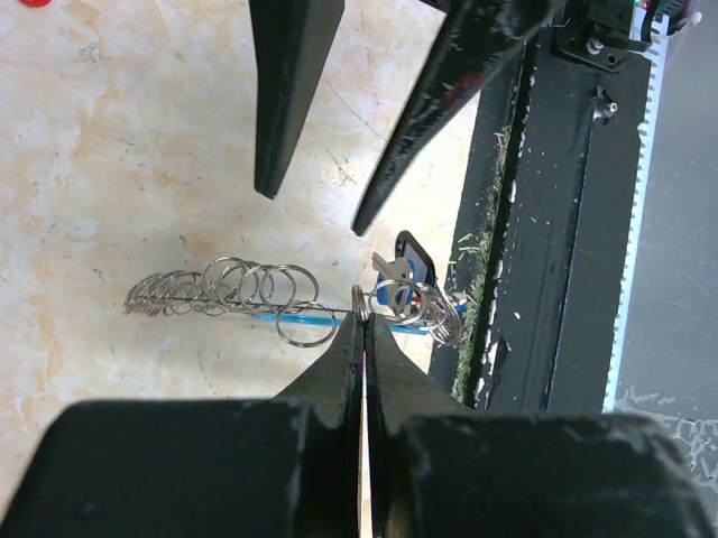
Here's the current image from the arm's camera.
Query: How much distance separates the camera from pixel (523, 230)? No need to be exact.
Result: About 348 millimeters
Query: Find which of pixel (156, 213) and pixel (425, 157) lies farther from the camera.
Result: Pixel (425, 157)
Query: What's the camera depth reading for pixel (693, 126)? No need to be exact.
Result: About 396 millimeters
